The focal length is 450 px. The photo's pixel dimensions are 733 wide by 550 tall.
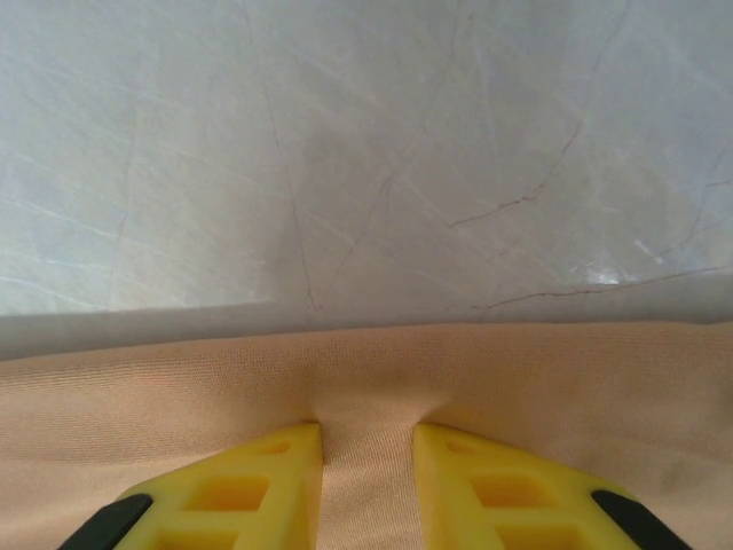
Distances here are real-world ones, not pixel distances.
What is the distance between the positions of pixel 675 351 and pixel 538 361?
0.021 metres

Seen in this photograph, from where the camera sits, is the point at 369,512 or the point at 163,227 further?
the point at 369,512

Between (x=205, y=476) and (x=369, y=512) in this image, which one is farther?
(x=369, y=512)

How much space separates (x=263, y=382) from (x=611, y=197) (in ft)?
0.216

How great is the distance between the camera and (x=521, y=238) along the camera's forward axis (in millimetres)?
68

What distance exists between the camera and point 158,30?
61mm

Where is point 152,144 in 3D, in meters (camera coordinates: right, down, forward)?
(-0.032, -0.020, 0.069)

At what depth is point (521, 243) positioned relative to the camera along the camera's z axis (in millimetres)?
68

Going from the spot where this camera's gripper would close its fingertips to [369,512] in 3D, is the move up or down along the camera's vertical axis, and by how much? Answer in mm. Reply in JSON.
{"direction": "down", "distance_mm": 18}

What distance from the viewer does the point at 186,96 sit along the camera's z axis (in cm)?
6.5

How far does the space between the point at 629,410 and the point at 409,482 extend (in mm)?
45

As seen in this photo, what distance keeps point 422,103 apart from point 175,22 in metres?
0.035

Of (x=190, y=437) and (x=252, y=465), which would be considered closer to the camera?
(x=252, y=465)

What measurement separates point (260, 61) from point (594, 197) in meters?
0.050

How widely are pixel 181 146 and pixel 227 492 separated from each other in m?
0.055

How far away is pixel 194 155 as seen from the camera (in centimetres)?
6.9

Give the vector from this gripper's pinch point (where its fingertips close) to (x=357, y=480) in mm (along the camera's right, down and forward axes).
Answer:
(-2, 8, 3)

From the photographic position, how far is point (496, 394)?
80 mm

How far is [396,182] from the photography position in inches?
2.62

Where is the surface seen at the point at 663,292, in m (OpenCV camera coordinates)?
(0.046, 0.002, 0.068)

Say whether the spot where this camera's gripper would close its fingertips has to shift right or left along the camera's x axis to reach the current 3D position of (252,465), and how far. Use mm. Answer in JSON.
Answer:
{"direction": "left", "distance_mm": 19}

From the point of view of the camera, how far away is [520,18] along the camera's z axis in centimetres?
5.4

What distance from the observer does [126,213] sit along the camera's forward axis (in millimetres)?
76

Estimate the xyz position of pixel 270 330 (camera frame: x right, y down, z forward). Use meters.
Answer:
(-0.017, 0.010, 0.084)

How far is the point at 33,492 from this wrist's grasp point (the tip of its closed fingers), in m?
0.085
